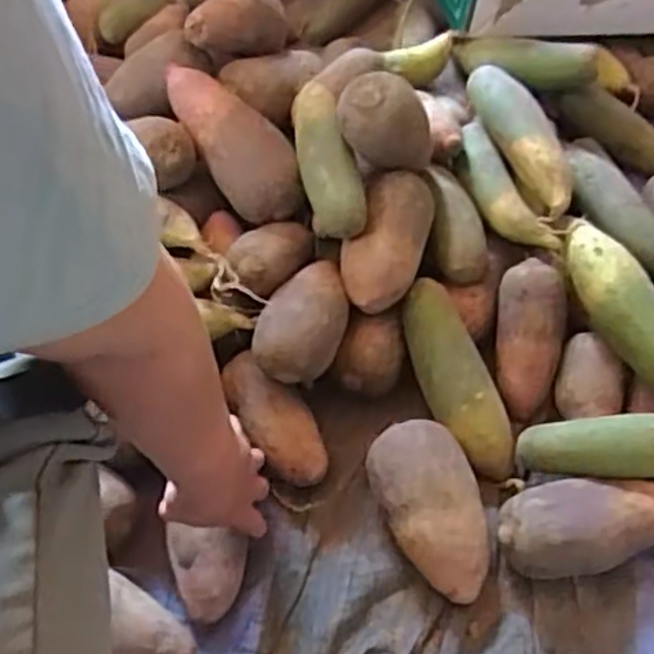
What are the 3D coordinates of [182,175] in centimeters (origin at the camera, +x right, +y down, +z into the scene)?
(-14.3, -15.3, 80.3)

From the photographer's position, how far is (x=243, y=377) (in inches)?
29.26

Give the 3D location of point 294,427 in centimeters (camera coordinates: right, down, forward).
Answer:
(-2.7, 9.0, 71.9)

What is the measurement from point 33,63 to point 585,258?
2.047ft

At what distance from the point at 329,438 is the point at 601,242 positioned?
0.314 metres

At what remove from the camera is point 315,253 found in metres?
0.801

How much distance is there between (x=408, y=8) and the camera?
96.1 centimetres

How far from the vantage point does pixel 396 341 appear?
29.29 inches

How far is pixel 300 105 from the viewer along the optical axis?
78.5 centimetres

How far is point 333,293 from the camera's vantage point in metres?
0.737

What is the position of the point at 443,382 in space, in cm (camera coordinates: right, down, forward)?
(10.7, 5.0, 71.9)

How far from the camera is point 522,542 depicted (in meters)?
0.644

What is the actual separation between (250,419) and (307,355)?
79 mm

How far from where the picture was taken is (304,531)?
718mm

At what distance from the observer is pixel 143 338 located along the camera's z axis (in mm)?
349

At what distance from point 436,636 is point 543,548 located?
0.115m
